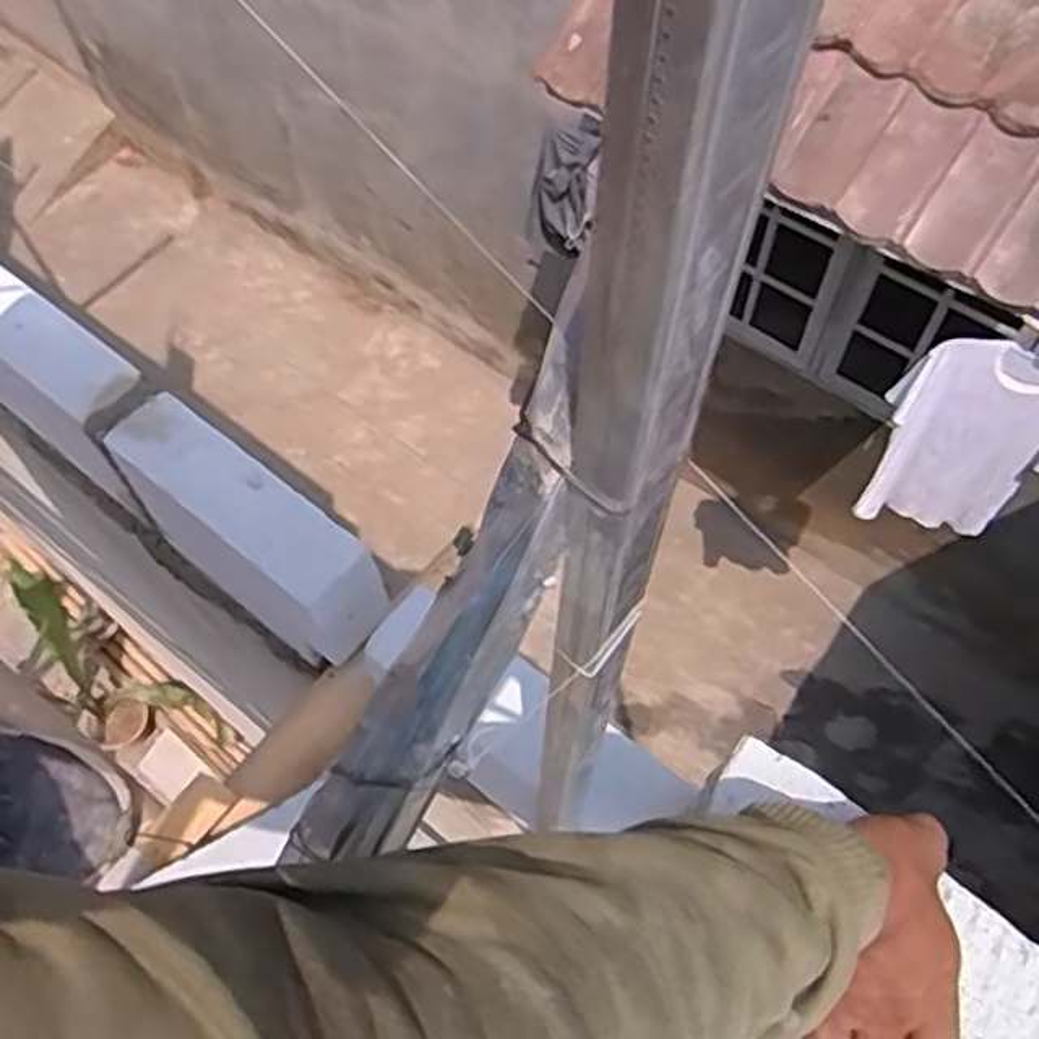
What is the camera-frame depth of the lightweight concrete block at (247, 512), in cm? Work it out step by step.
Opposite edges: (120, 420), (372, 631)
True span across the line of sight: about 30.7 cm
Span in the image = sqrt((372 - 120)^2 + (631 - 420)^2) = 329 px
Focal length: about 950 px
Distance = focal length * true span / span in the image = 950 * 30.7 / 329 = 88.6 cm
